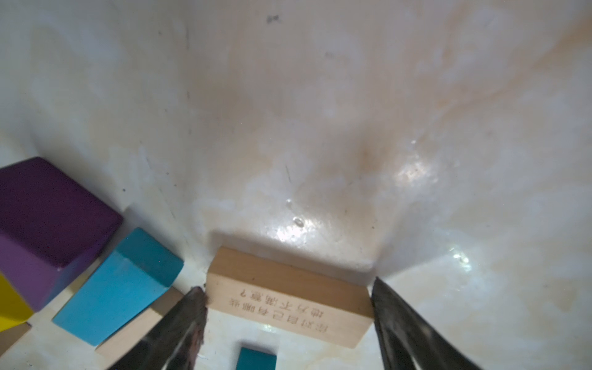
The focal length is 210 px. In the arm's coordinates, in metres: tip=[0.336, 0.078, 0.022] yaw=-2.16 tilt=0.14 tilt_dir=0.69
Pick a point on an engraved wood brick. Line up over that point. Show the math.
Engraved wood brick: pixel (288, 304)
Spot straight below the gripper: (290, 297)
Offset right in the picture ≈ -0.001 m
Offset up in the picture ≈ 0.002 m
Picture right, in the arm's axes = (cos(yaw), sin(yaw)) = (cos(-2.16), sin(-2.16)) = (-0.556, -0.831)
Picture up, in the arm's axes = (-sin(yaw), cos(yaw)) = (0.831, -0.556)
Move = offset right · picture right + offset up · picture up = -0.001 · (-0.556, -0.831) + 0.002 · (0.831, -0.556) = (0.002, 0.000) m
Target = tip + move = (0.336, 0.078) + (0.002, 0.000) = (0.338, 0.078) m
Length of the move = √(0.002² + 0.000²) = 0.002 m
Lined up before the move (within 0.02 m)? 0.002 < 0.02, so yes
